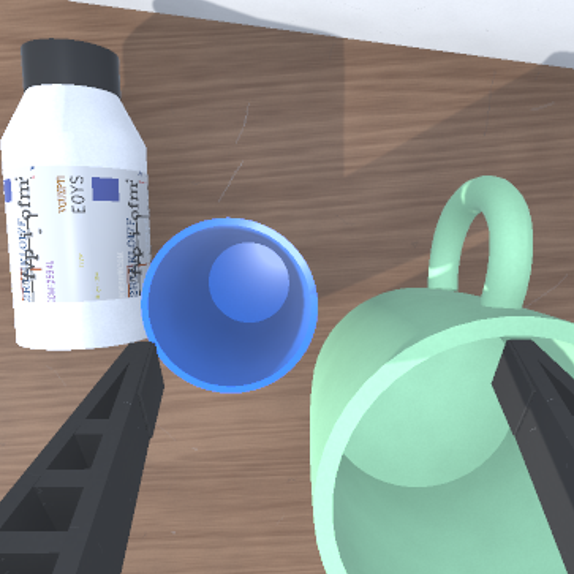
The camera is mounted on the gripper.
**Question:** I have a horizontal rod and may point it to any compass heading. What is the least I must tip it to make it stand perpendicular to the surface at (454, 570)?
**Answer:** ~2°

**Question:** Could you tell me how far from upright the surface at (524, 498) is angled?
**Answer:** ~3°

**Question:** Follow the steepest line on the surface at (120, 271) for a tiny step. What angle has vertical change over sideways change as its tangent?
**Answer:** ~51°

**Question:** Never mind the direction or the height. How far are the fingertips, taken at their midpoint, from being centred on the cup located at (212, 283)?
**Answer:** ~26 mm

